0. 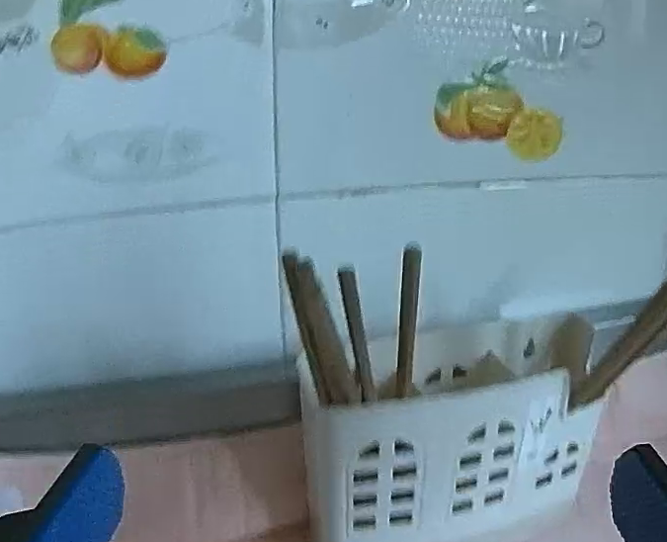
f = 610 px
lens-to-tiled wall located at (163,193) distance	343 mm.
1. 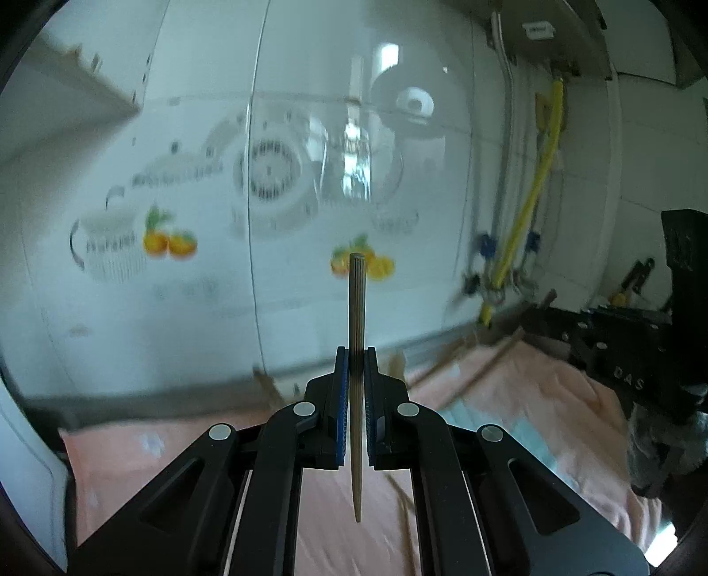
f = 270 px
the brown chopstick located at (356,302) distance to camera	111 mm.
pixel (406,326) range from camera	457 mm.
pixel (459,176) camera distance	386 mm.
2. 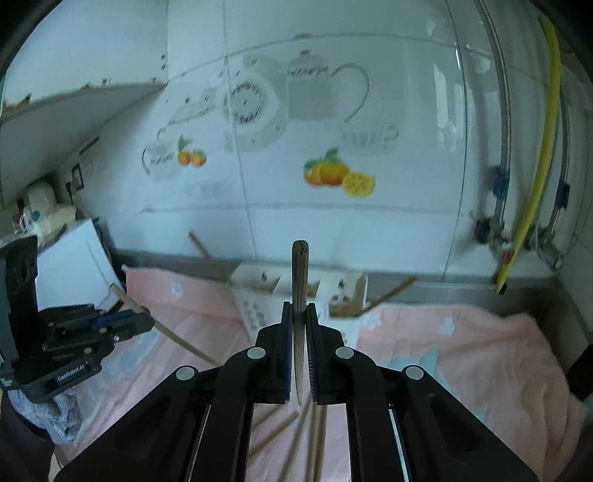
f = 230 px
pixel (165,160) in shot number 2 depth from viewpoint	352 mm.
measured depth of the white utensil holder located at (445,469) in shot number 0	333 mm.
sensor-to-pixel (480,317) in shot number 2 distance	291 mm.
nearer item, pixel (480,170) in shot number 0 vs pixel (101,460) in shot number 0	Pixel (101,460) in shot number 0.
